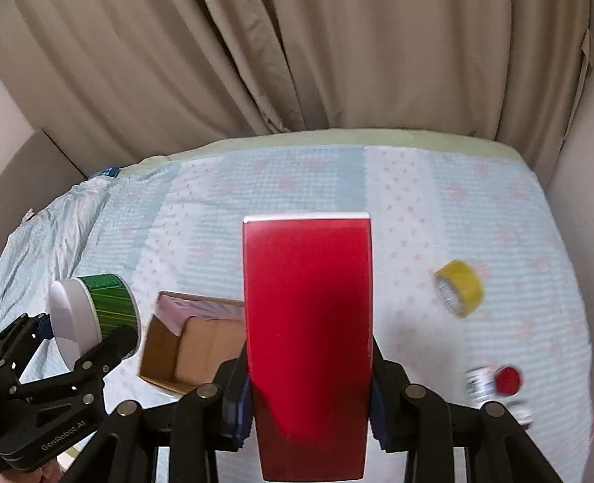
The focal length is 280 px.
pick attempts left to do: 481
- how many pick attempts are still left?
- there are 481 pick attempts left.
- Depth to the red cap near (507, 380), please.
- 11.9 inches.
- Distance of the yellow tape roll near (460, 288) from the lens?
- 14.8 inches.
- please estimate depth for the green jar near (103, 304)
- 6.3 inches.
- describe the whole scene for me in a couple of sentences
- a tall red box is held up in front of the camera by a black gripper, and another gripper on the left has a green and white container. behind them is a bed with a light blue and white sheet, with an open box, a yellow round item and a few small things on it. long curtains hang at the back.
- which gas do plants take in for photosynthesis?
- carbon dioxide
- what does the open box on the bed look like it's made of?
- brown cardboard
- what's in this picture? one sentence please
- black grippers are holding things up over a bed with a patterned sheet, with a few other objects lying on it.
